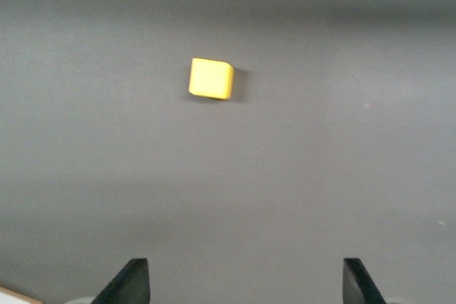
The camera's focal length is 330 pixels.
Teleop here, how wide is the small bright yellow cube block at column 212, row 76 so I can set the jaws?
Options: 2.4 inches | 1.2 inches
2.4 inches
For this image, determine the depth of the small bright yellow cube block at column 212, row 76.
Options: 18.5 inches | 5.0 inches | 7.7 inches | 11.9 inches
18.5 inches
